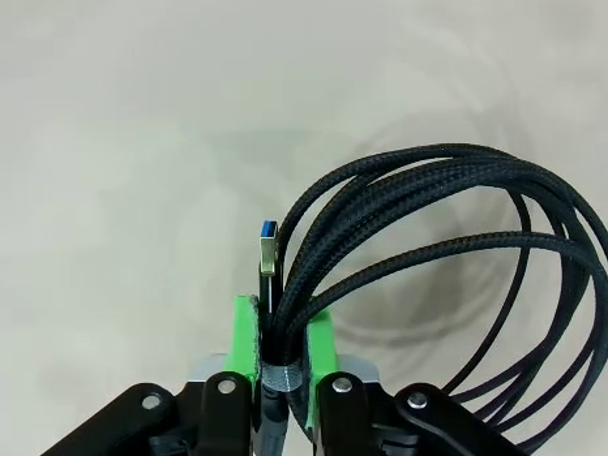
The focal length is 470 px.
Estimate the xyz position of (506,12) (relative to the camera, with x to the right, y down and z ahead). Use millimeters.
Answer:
(92, -94, 182)

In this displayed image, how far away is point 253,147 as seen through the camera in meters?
0.195

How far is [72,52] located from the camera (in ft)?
0.597

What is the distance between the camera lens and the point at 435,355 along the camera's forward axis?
22.0 cm

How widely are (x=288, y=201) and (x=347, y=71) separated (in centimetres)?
6.0

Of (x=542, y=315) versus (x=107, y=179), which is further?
(x=542, y=315)

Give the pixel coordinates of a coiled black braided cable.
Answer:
(458, 245)

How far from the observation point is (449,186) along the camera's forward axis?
0.410 ft

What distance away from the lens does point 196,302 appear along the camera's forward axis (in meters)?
0.211

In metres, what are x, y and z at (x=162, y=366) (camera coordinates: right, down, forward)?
(-0.069, 0.069, 0.219)

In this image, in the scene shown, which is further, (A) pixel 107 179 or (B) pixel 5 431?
(B) pixel 5 431

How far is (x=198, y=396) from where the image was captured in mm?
100

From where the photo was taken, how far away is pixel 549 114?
193 mm

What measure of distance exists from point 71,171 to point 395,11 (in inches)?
6.27

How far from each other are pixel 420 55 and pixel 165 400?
16.4 centimetres

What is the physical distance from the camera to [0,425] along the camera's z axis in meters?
0.230

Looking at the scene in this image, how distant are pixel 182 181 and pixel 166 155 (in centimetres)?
1.3

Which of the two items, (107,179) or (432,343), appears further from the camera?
(432,343)
